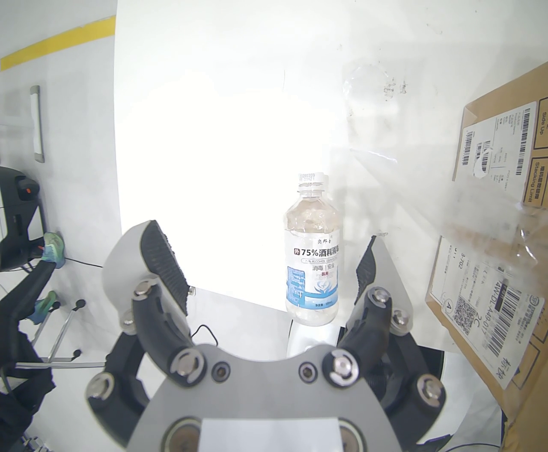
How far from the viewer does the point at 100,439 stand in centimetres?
185.5

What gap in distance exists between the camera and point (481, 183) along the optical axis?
0.176 m

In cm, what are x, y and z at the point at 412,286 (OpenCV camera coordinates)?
(18.8, 7.6, 25.9)

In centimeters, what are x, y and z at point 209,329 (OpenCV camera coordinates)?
(-33.9, 59.5, 119.2)

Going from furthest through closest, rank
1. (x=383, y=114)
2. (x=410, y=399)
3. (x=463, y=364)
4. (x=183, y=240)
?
(x=463, y=364) → (x=183, y=240) → (x=383, y=114) → (x=410, y=399)

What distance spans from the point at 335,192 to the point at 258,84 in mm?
167

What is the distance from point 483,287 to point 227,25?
400 millimetres

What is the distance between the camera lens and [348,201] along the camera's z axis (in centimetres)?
25.7

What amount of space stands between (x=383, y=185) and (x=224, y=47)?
268mm

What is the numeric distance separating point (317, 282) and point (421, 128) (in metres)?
0.206

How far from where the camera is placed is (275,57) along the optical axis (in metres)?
0.241

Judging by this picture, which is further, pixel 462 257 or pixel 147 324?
pixel 462 257

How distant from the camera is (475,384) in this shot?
1.723 ft

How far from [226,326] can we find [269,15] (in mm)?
1251

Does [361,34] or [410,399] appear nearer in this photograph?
[410,399]

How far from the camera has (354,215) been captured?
25.8cm

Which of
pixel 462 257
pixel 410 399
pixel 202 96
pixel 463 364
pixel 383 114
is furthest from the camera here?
pixel 463 364

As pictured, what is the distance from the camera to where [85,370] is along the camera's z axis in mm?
1613

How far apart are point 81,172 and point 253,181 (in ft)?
4.792

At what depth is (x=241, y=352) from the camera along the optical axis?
1167 millimetres

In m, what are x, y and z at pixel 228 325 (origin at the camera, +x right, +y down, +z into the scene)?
(-0.216, 0.548, 1.146)

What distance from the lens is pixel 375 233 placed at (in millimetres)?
257

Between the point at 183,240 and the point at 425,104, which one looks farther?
the point at 183,240
